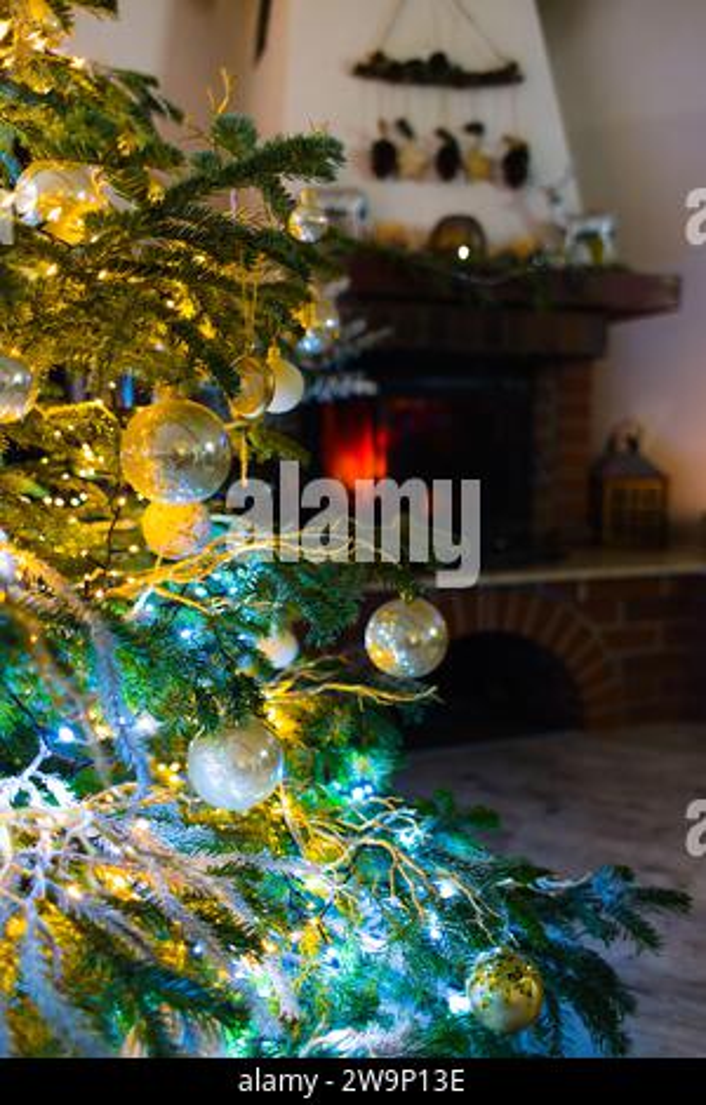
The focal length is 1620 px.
How far would I have to move to get from the round christmas ornament at column 177, row 452 to the white ornament at column 236, row 767 in a straight line? Answer in m.

0.25 m.

To grasp the white ornament at column 236, row 767, what opening width is needed? Answer in m.

0.07 m.

Work out how far the round christmas ornament at column 177, row 452 is from the camera's viewpoint. Answer in m.

1.25 m.

Give me the width of the round christmas ornament at column 177, row 452, please. Answer in m.

0.08 m.

